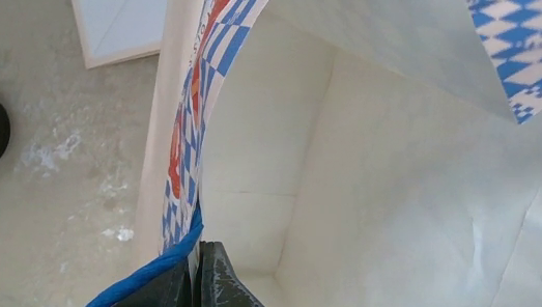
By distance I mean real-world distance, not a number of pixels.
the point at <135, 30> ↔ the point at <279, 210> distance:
24.1 centimeters
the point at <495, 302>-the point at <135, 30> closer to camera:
the point at <495, 302>
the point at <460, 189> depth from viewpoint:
24.1 centimeters
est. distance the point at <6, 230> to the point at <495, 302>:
44.5 centimeters
